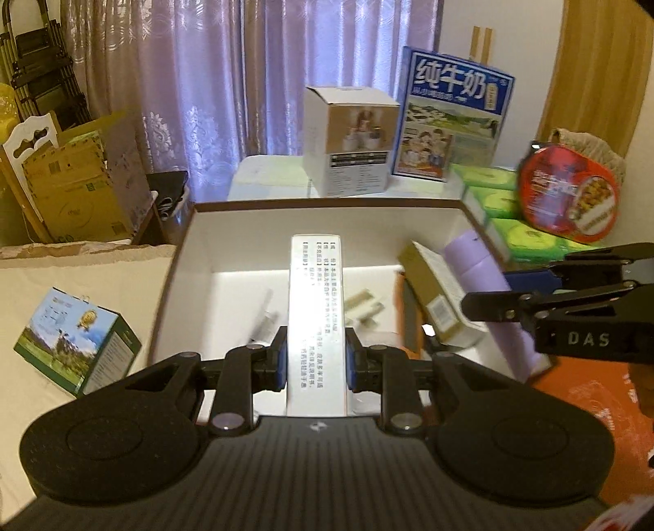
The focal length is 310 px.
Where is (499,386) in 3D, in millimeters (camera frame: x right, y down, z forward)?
(51, 36, 70)

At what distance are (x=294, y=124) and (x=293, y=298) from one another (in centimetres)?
142.8

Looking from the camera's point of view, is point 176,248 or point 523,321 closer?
point 523,321

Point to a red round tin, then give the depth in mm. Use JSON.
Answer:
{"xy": [568, 189], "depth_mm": 324}

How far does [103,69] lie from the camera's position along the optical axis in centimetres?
104.6

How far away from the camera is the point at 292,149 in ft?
4.85

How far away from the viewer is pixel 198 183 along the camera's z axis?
1.60 metres

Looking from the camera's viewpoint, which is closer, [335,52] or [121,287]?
[121,287]

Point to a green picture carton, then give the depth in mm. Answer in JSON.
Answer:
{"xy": [77, 343], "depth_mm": 456}

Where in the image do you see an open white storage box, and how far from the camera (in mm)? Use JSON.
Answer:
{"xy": [285, 216], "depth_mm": 356}

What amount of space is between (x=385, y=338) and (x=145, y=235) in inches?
42.22

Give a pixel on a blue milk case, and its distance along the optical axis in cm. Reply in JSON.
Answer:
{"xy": [454, 119], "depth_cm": 52.5}

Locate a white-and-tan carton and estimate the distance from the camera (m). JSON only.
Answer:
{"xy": [351, 138], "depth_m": 0.480}

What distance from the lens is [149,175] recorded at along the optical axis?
1471mm

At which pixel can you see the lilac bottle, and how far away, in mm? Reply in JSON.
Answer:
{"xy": [486, 278], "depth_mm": 175}

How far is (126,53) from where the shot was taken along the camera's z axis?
1019 millimetres

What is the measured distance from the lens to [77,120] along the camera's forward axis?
3.736 ft

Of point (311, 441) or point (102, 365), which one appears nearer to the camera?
point (311, 441)

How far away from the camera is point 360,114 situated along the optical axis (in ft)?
1.48

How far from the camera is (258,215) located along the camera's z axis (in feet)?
1.15

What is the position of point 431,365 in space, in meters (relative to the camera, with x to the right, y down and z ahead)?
(0.037, 0.035, 0.092)

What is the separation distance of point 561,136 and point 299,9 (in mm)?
1145

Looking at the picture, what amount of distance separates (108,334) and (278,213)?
1.457 ft
